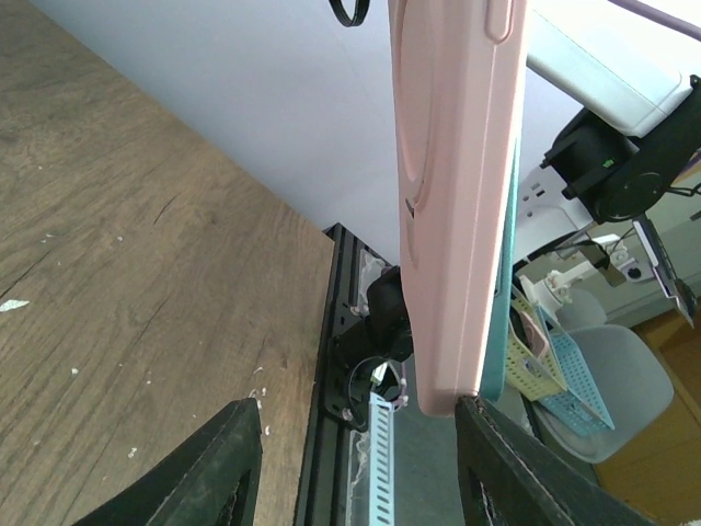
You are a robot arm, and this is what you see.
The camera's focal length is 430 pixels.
What distance is there between the case @ x=455, y=197 and the spot at x=80, y=373? A rough figure will do.
Answer: Approx. 362 mm
I'm wondering how far the spot at x=374, y=91 is from the spot at x=146, y=399. A rough figure will do.
Answer: Approx. 545 mm
camera to the spot at x=463, y=189 distance pls
A rough figure will do.
Answer: Approx. 75 mm
The case @ x=455, y=197 closer than 50 mm to the lens? Yes or no?
Answer: No
From the camera, how far is the spot at x=80, y=373? A rough figure will do.
Answer: Approx. 335 mm
